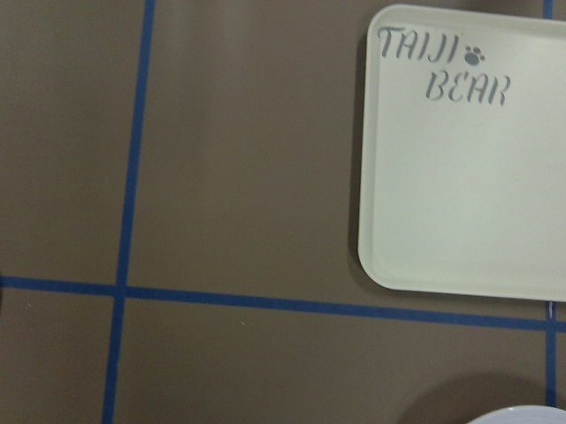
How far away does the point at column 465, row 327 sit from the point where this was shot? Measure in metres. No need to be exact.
About 0.38 m.
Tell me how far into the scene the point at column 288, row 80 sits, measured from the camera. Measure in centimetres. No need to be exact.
About 40 cm.
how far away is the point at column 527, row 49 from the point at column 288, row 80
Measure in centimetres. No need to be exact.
About 24 cm.
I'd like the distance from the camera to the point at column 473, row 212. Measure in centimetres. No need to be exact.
About 39 cm.
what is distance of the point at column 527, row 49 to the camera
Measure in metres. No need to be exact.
About 0.41 m.
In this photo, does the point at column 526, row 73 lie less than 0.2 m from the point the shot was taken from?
No.
